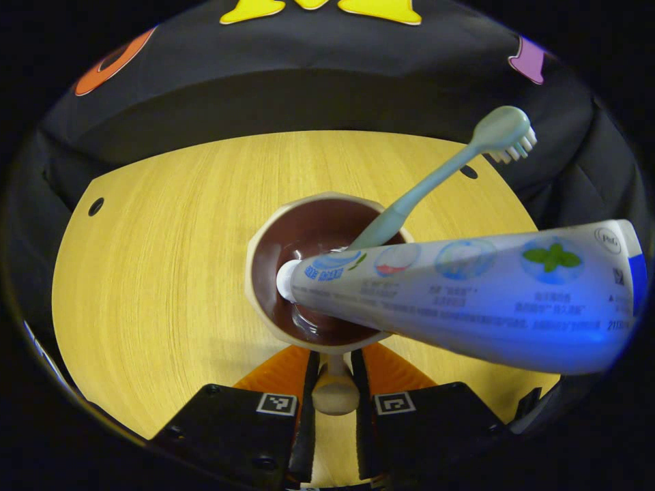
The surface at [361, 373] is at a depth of 3.6 inches.
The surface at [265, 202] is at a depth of 11.8 inches.
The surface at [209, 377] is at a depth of 7.9 inches.
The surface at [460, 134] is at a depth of 14.4 inches.
